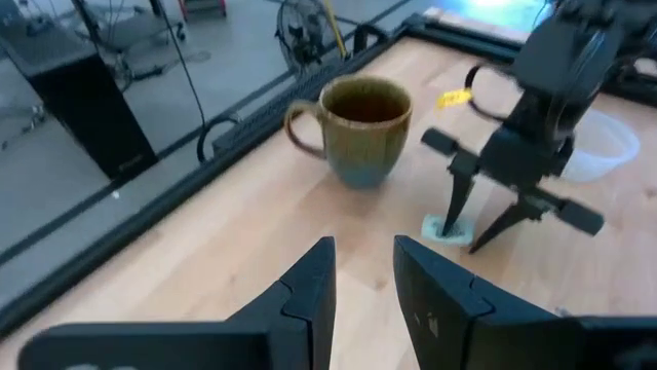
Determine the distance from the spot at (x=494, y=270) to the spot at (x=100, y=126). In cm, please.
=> 159.1 cm.
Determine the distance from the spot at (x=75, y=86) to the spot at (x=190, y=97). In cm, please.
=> 89.9 cm.
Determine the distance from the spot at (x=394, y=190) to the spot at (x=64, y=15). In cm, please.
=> 351.6 cm.
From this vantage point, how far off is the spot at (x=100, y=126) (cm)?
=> 139.4 cm.
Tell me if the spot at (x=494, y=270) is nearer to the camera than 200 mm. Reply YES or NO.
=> NO.
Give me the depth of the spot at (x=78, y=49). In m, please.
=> 1.314 m.
